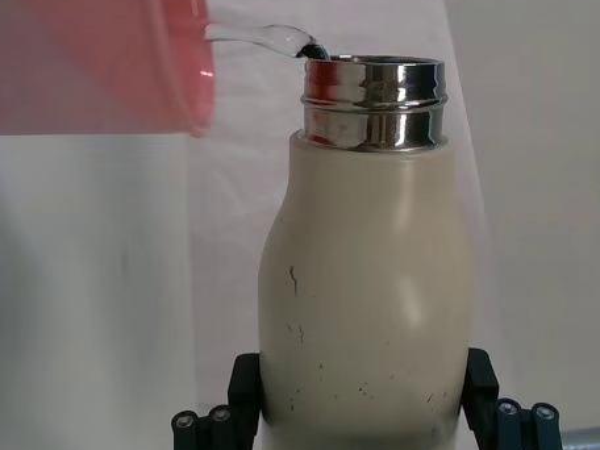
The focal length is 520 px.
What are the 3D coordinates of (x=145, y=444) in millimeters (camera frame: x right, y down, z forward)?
(-91, 130, 322)

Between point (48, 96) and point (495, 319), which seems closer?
point (48, 96)

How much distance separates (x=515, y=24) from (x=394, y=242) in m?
0.737

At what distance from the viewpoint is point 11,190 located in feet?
0.664

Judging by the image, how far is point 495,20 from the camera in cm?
73.8

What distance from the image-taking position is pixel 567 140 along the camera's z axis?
0.760 m

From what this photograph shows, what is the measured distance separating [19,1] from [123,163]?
226 millimetres

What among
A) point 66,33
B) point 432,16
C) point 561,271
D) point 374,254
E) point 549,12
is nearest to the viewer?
point 66,33

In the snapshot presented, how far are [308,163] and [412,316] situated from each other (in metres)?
0.049

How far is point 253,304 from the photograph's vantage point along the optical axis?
52.7 cm

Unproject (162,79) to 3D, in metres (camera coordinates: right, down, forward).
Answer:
(-0.030, -0.032, 0.116)

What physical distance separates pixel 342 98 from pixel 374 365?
0.072 m

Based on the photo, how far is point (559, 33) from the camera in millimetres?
734

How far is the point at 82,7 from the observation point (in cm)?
10.8

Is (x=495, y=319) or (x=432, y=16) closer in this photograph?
(x=495, y=319)

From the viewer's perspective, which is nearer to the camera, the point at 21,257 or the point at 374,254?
the point at 374,254

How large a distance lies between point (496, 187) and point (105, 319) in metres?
0.668

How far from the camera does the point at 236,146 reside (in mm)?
569

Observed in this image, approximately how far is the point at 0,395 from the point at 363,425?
4.96 inches

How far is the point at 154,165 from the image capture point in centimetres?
39.3

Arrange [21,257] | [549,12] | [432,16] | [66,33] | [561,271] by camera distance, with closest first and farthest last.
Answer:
[66,33] < [21,257] < [432,16] < [549,12] < [561,271]

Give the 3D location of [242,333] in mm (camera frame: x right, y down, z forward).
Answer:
(-55, 106, 520)

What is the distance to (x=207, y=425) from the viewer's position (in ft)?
0.512
